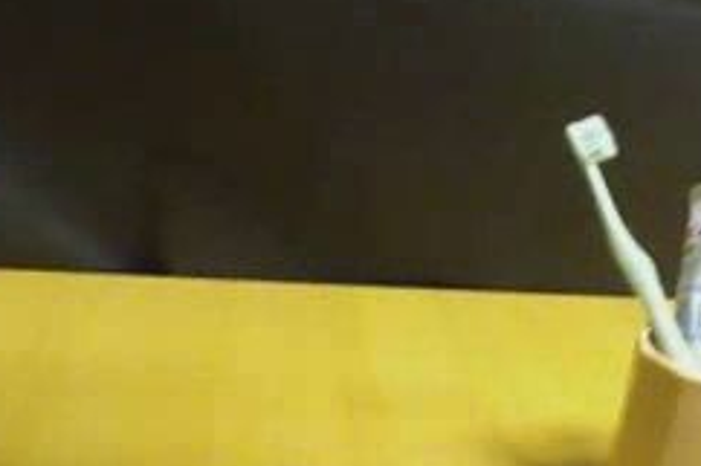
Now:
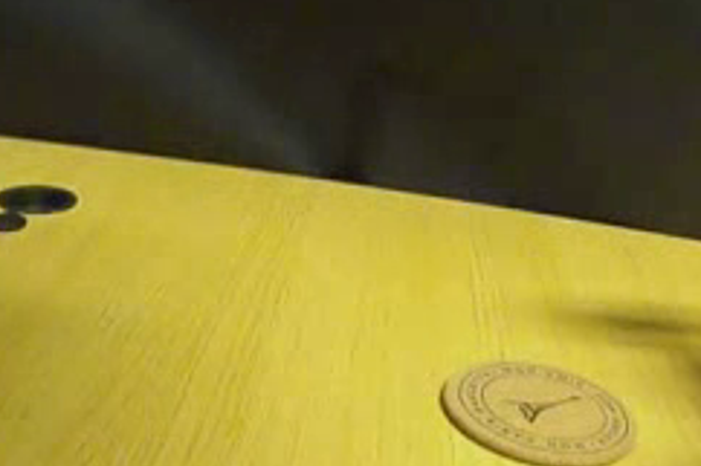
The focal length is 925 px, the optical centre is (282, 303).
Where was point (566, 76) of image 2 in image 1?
[355, 132]
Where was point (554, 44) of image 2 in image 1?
[337, 99]
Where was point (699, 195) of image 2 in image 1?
[525, 245]
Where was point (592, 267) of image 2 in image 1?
[406, 344]
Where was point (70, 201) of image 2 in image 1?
out of view
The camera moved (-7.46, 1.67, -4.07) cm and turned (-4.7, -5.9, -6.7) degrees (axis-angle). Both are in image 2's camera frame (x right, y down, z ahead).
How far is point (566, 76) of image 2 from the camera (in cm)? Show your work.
Same point in image 1: (355, 132)
Lens distortion: too large to triangulate
Estimated depth ≈ 60.9 cm
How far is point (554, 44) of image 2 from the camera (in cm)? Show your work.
Same point in image 1: (337, 99)
Lens distortion: too large to triangulate
Estimated depth ≈ 59.6 cm
